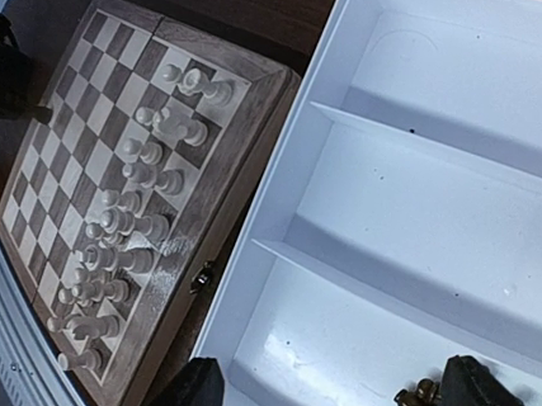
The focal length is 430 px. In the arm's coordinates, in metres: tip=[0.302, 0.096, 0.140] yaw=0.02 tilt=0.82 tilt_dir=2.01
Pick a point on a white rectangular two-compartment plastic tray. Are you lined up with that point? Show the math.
White rectangular two-compartment plastic tray: at (491, 187)
Where the gripper would land if it went straight down: (425, 333)
Error right in the picture ≈ 0.035 m
Error up in the picture ≈ 0.070 m
Picture right, in the arm's axes = (cos(yaw), sin(yaw)) = (cos(0.02), sin(0.02)) = (1.000, 0.020)
Picture up, in the arm's axes = (-sin(yaw), cos(yaw)) = (-0.020, 1.000)
Move = error right × picture right + error up × picture up = 0.035 × (1.000, 0.020) + 0.070 × (-0.020, 1.000) = (0.034, 0.071) m
New position = tip + move = (0.302, 0.096) + (0.034, 0.071) = (0.336, 0.167) m
Length of the move = √(0.034² + 0.071²) = 0.079 m
Lined up (within 0.02 m)? 0.079 ≥ 0.02, so no
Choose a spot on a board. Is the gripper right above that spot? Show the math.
Board: at (71, 159)
Where the gripper would land if it went straight down: (425, 333)
Error right in the picture ≈ -0.290 m
Error up in the picture ≈ 0.126 m
Picture right, in the arm's axes = (cos(yaw), sin(yaw)) = (cos(0.02), sin(0.02)) = (1.000, 0.020)
Picture up, in the arm's axes = (-sin(yaw), cos(yaw)) = (-0.020, 1.000)
Move = error right × picture right + error up × picture up = -0.290 × (1.000, 0.020) + 0.126 × (-0.020, 1.000) = (-0.293, 0.120) m
New position = tip + move = (0.302, 0.096) + (-0.293, 0.120) = (0.009, 0.216) m
Length of the move = √((-0.293)² + 0.120²) = 0.317 m
Lined up (within 0.02 m)? 0.317 ≥ 0.02, so no
